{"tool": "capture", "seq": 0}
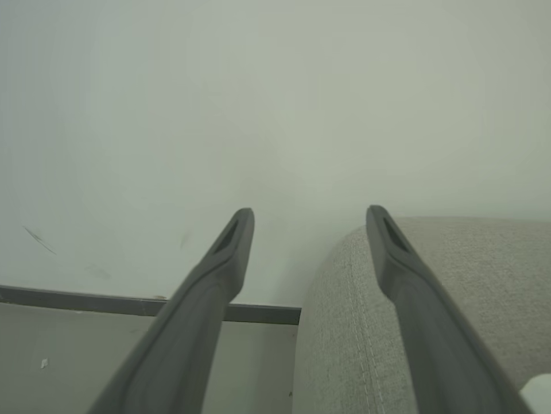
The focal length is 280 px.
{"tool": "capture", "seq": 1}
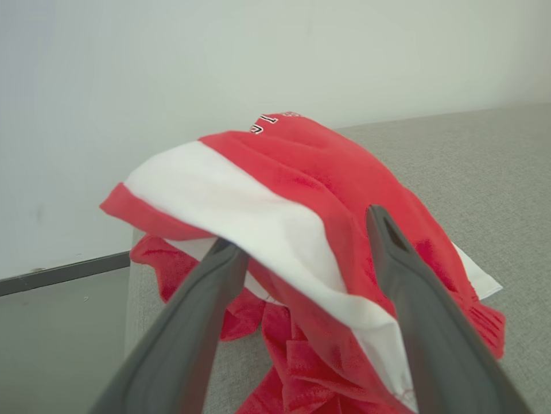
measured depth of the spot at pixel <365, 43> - 17.7 inches
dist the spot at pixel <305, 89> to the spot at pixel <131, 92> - 10.9 inches
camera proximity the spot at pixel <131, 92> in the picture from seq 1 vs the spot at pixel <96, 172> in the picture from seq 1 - the spot at pixel <131, 92> in the picture from seq 1
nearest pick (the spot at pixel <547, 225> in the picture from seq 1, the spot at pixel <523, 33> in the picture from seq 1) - the spot at pixel <547, 225> in the picture from seq 1
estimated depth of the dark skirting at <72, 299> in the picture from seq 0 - 22.3 inches
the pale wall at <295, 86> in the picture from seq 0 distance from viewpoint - 12.4 inches
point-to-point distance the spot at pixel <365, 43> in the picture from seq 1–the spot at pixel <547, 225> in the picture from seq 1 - 14.2 inches
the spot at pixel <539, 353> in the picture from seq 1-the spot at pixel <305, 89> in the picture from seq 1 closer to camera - the spot at pixel <539, 353> in the picture from seq 1
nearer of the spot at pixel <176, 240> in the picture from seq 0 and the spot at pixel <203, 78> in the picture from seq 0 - the spot at pixel <203, 78> in the picture from seq 0
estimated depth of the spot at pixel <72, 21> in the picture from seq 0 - 12.1 inches
